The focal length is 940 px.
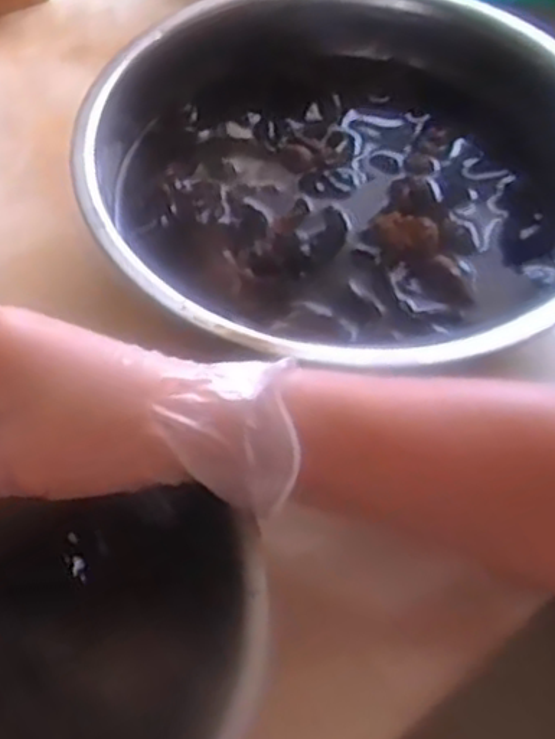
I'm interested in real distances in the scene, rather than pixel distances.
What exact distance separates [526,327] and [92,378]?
0.567 ft

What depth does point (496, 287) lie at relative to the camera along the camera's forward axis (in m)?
0.457

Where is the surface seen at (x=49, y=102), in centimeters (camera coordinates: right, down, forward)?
(-14.4, -16.9, 56.8)

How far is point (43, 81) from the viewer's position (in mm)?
585

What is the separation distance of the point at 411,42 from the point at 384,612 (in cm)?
31.5

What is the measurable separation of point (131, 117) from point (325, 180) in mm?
110

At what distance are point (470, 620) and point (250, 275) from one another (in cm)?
17.7

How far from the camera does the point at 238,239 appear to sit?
1.529ft

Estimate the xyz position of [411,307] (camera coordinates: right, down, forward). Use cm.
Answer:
(6.1, -3.0, 45.0)

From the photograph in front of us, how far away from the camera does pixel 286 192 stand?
48.4cm

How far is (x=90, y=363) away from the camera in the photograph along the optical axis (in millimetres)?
299

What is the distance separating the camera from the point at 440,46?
53.0 centimetres

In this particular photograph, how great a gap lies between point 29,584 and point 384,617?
5.78 inches

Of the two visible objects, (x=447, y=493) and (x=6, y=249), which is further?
(x=6, y=249)

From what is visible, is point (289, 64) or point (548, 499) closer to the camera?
point (548, 499)

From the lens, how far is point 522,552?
0.375 meters

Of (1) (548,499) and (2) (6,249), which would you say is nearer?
(1) (548,499)

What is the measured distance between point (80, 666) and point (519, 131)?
1.170ft

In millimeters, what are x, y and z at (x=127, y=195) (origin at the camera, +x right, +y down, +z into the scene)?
(-79, -92, 482)

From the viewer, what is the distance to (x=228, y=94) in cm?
53.1

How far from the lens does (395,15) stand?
1.734 ft
